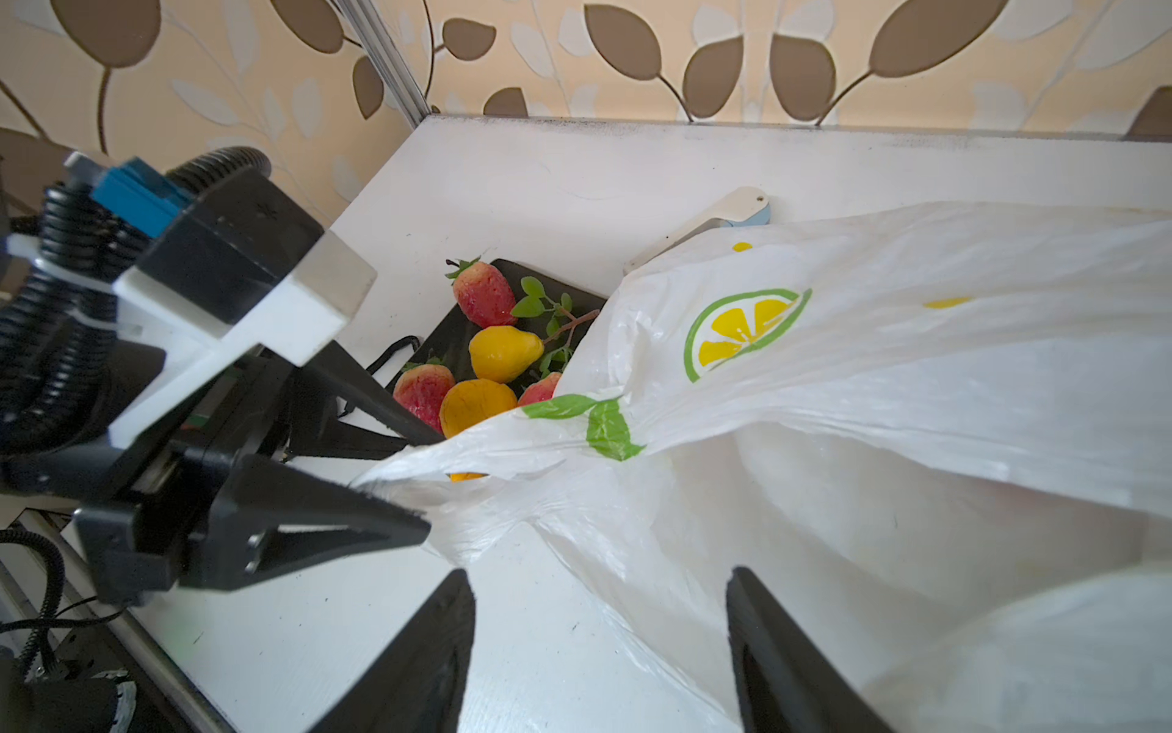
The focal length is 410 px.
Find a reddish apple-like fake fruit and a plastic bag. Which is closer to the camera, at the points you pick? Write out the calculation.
Reddish apple-like fake fruit: at (482, 288), depth ≈ 40.5 cm
Plastic bag: at (864, 405), depth ≈ 12.4 cm
Comparison: 12.4 < 40.5
Closer: plastic bag
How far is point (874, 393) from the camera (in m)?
0.123
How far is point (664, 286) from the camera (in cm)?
22.5
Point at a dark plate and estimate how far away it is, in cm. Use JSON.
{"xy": [445, 344], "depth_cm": 42.9}
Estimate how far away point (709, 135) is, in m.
0.523
